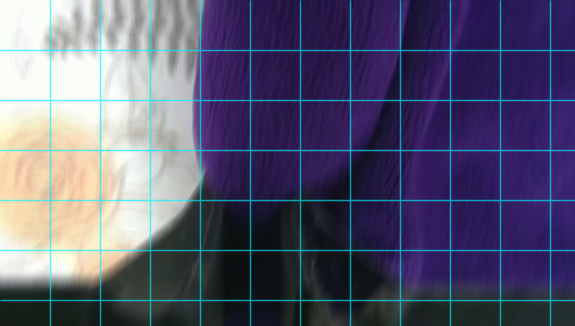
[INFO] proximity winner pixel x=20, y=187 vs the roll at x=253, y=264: the roll at x=253, y=264
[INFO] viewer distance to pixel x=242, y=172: 12.3 centimetres
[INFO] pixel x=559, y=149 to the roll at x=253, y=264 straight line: 9.1 centimetres
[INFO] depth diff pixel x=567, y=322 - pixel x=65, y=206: -12.2 centimetres
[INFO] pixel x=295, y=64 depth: 11.6 centimetres
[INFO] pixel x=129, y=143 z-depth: 15.2 centimetres
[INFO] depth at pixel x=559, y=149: 15.7 centimetres
